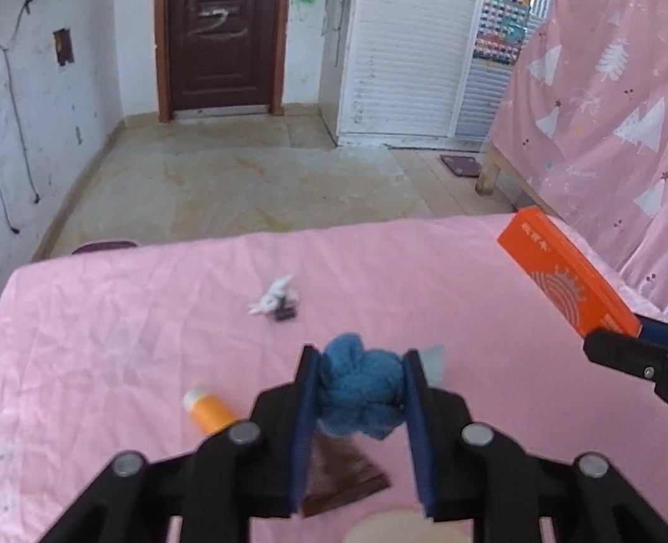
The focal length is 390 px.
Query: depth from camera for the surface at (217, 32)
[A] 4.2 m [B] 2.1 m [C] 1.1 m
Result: [B] 2.1 m
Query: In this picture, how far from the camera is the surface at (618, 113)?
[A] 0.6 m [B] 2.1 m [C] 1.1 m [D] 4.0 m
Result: [C] 1.1 m
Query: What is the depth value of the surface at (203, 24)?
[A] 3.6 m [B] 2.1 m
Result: [B] 2.1 m
